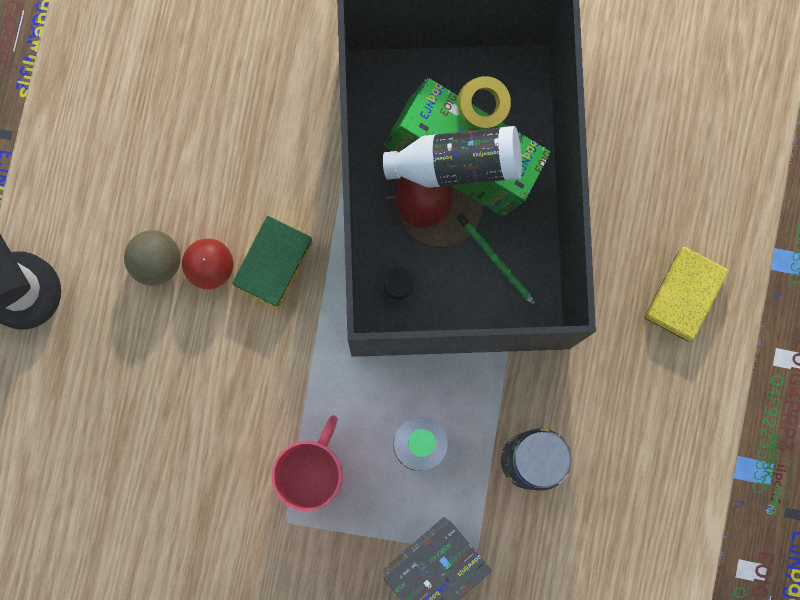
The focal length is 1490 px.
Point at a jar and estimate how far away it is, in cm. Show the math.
Location: (536, 459)
Endpoints: (533, 489), (538, 429)
Size in pixels = sqrt((538 - 533)^2 + (489 - 429)^2) = 60 px
Real size: about 6.6 cm
Depth = focal length * real size / size in pixels = 1490 * 6.6 / 60 = 163.9 cm
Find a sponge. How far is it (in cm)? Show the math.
Location: (272, 262)
Endpoints: (254, 297), (290, 227)
Size in pixels = sqrt((290 - 254)^2 + (297 - 227)^2) = 79 px
Real size: about 9.3 cm
Depth = focal length * real size / size in pixels = 1490 * 9.3 / 79 = 175.4 cm
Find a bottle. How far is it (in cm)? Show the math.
Location: (458, 158)
Endpoints: (383, 166), (520, 151)
Size in pixels = sqrt((520 - 383)^2 + (166 - 151)^2) = 138 px
Real size: about 15.0 cm
Depth = focal length * real size / size in pixels = 1490 * 15.0 / 138 = 162.0 cm
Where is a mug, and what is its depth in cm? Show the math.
Location: (308, 472)
Endpoints: (297, 442), (335, 496)
Size in pixels = sqrt((335 - 297)^2 + (496 - 442)^2) = 66 px
Real size: about 8.2 cm
Depth = focal length * real size / size in pixels = 1490 * 8.2 / 66 = 185.1 cm
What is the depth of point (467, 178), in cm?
159.8
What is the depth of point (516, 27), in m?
1.749
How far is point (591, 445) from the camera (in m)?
1.770
